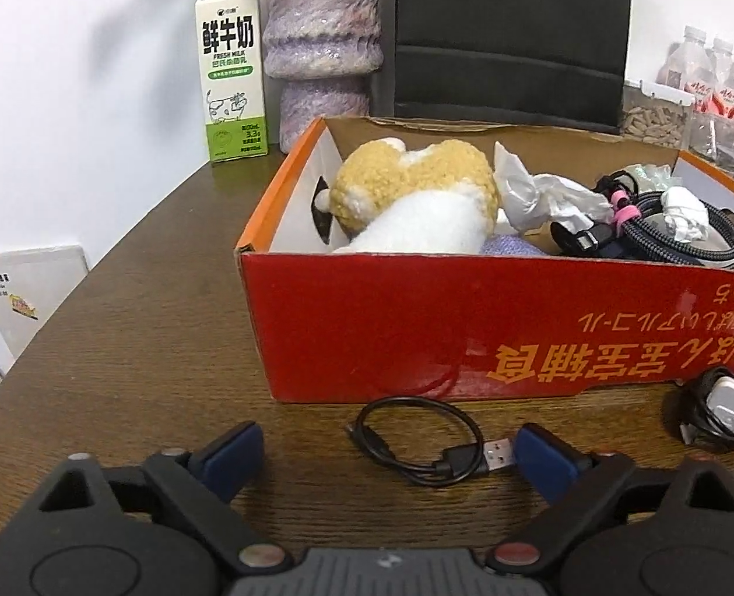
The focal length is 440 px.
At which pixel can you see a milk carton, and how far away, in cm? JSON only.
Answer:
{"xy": [232, 83], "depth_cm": 44.2}

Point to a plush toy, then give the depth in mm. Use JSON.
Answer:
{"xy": [413, 194], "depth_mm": 208}

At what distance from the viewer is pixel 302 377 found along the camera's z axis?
6.49 inches

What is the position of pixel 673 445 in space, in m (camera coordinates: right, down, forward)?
(0.130, 0.062, 0.144)

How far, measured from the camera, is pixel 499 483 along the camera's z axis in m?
0.14

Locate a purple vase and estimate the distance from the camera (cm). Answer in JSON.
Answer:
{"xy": [322, 31], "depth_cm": 37.8}

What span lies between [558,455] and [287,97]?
460 millimetres

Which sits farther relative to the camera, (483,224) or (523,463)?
(483,224)

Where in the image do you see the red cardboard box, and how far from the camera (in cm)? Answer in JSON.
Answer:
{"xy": [512, 334], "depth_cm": 14.8}

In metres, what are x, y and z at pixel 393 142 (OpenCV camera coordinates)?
(0.016, -0.096, 0.256)

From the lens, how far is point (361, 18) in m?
0.39

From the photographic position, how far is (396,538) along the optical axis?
0.413 ft

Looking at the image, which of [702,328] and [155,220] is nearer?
[702,328]

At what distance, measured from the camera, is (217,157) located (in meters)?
0.49

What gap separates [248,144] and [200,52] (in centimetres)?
12.9

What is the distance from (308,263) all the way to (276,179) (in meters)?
0.08

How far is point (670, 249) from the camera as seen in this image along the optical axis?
0.644 ft

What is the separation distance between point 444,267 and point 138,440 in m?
0.14

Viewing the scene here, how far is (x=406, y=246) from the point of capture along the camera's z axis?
188 millimetres

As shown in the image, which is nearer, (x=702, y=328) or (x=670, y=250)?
(x=702, y=328)

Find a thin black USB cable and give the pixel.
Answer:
(424, 444)

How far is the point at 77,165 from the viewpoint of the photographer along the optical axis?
1.969 feet
